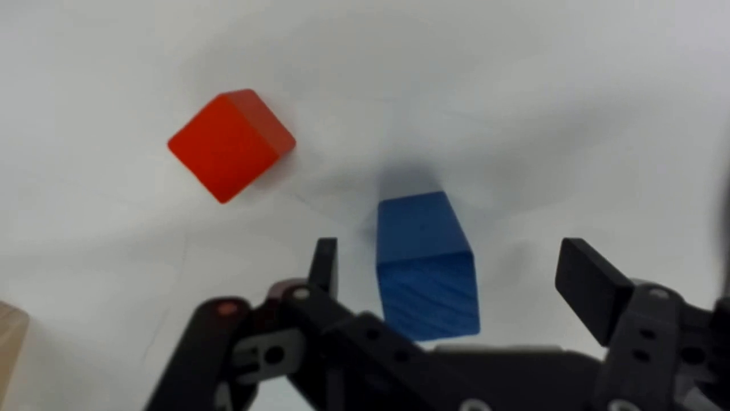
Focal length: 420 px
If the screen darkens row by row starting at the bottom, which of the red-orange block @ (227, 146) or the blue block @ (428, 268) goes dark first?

the blue block

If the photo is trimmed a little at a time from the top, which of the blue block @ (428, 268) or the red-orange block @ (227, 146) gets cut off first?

the red-orange block

